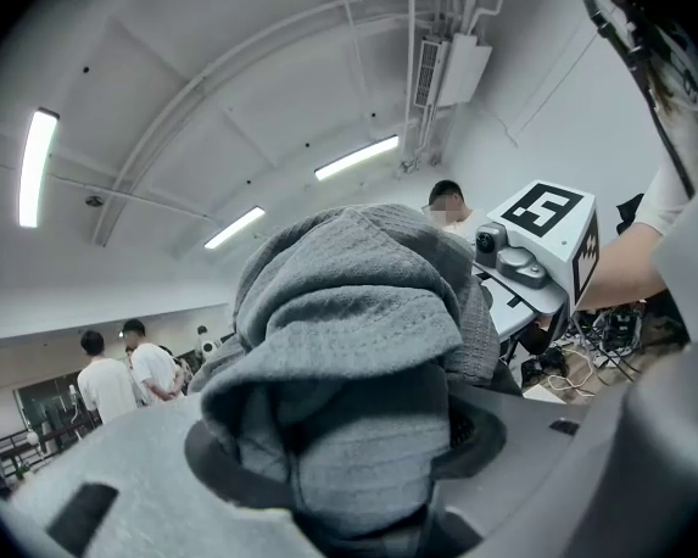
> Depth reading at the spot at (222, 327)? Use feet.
About 14.4 feet from the camera.
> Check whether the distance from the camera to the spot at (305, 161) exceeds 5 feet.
Yes.
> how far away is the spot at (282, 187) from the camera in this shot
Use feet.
I'd say 10.0 feet.
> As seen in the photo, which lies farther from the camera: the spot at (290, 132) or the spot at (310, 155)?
the spot at (310, 155)
